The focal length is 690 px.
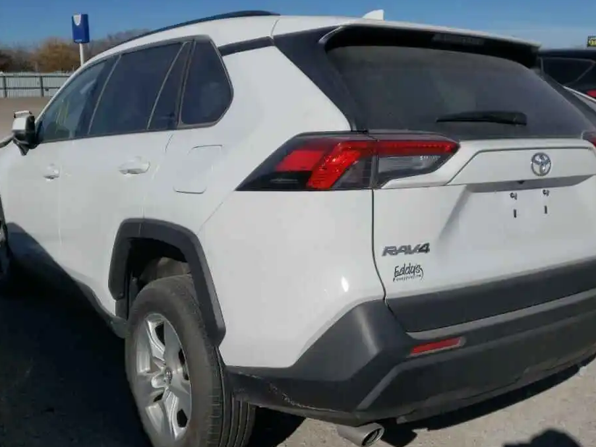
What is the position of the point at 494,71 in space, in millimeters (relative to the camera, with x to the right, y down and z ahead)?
(843, -653, 2935)

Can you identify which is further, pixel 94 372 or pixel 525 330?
pixel 94 372

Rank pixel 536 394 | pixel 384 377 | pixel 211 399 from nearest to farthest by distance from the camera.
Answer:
pixel 384 377 < pixel 211 399 < pixel 536 394

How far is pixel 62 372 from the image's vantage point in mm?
3949

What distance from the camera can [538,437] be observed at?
319 cm

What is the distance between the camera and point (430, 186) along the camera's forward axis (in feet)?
7.46

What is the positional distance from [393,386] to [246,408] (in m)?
0.71

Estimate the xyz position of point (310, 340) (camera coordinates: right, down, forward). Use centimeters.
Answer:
(4, 38, 225)

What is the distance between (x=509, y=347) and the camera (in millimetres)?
2421

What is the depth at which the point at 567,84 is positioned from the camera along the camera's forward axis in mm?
8124

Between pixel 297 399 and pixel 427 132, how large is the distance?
1001 mm

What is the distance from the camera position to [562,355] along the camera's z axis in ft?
8.60

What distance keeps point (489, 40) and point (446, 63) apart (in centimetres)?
34

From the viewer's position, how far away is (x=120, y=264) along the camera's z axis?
3.23 meters

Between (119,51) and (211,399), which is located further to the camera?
(119,51)

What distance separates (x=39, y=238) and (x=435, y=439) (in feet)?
8.60

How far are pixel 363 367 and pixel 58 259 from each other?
2439mm

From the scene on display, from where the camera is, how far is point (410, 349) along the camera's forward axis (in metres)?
2.21

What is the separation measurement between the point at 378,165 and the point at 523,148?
0.65 metres

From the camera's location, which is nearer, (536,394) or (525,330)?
(525,330)

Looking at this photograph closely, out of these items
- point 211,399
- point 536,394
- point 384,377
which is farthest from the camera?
point 536,394

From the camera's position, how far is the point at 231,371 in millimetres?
2479

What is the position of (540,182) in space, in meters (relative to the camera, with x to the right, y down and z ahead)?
(0.93, -0.15, 2.61)
